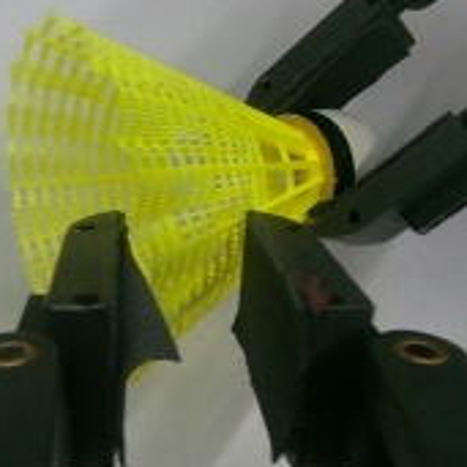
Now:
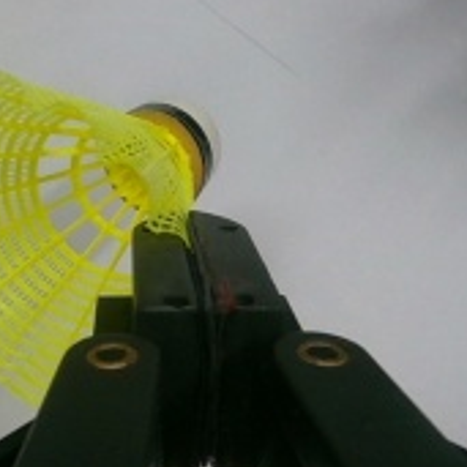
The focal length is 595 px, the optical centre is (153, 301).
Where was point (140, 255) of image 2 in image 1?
moved
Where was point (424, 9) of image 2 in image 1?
out of view
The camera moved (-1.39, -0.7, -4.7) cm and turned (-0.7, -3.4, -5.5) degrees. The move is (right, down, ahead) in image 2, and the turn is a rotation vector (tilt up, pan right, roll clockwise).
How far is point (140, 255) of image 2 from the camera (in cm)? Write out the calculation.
Match in image 1: it moved, so can't triangulate
Depth by eye ~ 10.8 cm
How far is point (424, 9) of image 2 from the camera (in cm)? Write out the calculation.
Match in image 1: out of view, so can't triangulate
Depth by eye ~ 25.8 cm
